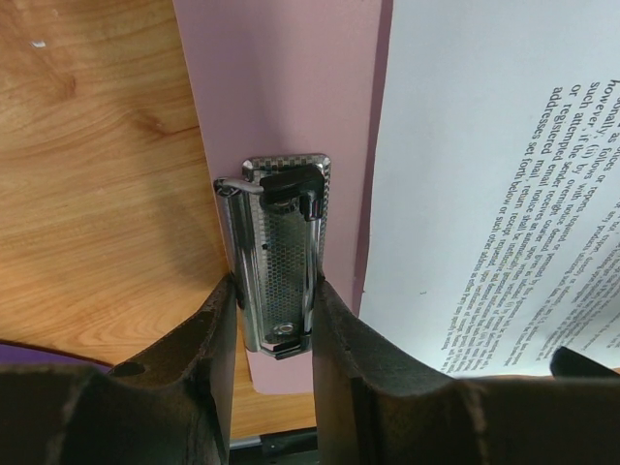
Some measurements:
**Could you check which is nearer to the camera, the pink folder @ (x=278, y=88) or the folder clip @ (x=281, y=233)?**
pink folder

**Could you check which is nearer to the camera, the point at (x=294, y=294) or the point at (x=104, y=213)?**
point at (x=104, y=213)

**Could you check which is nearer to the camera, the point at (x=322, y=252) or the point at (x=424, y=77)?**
point at (x=424, y=77)

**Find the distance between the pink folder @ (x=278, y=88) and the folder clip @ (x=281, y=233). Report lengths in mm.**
43

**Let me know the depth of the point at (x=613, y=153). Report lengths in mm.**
121

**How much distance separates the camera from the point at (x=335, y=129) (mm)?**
101

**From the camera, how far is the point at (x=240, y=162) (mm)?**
105

